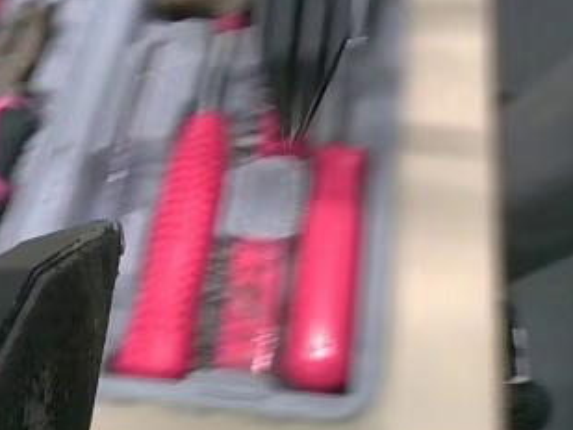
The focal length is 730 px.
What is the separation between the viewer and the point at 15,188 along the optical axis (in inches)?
10.53

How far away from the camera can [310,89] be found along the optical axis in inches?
9.43

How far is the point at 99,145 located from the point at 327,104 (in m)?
0.09

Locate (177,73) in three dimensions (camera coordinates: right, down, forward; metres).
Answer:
(-0.043, -0.056, 0.293)

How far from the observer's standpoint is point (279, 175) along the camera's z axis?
265 mm

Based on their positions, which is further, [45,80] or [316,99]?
[45,80]

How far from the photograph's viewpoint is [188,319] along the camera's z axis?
0.23 m

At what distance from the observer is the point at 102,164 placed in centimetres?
27.4

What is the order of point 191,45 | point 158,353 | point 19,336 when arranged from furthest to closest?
point 191,45 → point 158,353 → point 19,336

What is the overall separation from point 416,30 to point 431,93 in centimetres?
3.7

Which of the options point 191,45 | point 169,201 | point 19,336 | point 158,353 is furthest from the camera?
point 191,45

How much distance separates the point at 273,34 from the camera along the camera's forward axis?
0.789ft

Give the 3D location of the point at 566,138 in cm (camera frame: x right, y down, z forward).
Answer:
(16.2, -4.4, 41.8)

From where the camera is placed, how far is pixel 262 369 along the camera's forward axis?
230mm

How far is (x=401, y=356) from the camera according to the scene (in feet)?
0.81

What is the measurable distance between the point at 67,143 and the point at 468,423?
0.558 feet

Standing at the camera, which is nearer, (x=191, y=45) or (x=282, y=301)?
(x=282, y=301)

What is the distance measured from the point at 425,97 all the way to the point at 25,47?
0.17 metres

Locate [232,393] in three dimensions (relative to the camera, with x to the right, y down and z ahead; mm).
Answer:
(-16, 53, 221)

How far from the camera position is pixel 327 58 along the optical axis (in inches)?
9.37

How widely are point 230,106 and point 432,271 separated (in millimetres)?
101

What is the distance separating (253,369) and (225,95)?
0.12m

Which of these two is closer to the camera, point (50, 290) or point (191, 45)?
point (50, 290)
